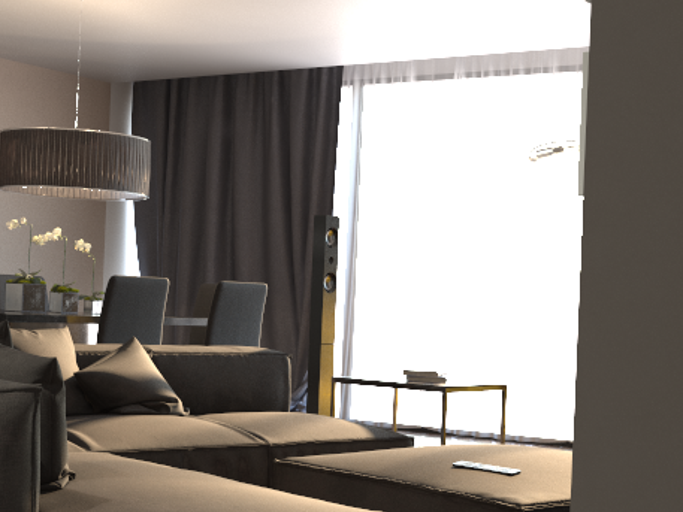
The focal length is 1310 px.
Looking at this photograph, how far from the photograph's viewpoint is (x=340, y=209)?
9.60 m

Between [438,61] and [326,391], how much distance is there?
12.6ft

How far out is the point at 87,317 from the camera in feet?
21.8

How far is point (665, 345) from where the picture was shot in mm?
728

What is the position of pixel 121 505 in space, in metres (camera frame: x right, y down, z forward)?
(-0.48, 0.55, 2.91)

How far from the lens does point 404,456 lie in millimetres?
3945

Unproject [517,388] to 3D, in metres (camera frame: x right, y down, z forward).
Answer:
(1.18, 0.89, 8.68)

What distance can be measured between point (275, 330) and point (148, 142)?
270 cm

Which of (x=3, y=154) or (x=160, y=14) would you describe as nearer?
(x=3, y=154)

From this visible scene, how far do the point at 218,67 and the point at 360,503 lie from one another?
6072mm

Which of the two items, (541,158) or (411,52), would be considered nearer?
(541,158)

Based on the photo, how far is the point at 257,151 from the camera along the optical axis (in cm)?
983

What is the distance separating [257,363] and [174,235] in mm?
4851

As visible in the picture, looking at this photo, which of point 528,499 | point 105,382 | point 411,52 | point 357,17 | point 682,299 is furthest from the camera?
point 411,52

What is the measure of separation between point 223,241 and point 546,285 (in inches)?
103

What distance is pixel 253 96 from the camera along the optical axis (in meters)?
9.81

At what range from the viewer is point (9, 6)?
25.3 feet

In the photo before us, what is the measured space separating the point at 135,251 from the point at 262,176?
140 cm

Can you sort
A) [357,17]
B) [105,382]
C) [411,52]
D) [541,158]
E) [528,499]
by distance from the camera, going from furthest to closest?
[411,52] → [357,17] → [541,158] → [105,382] → [528,499]

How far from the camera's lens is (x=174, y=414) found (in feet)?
15.6

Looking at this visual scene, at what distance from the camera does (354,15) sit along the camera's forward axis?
294 inches

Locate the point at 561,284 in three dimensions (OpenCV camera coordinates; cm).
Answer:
(144, 19, 852)

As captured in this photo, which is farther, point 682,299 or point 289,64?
point 289,64
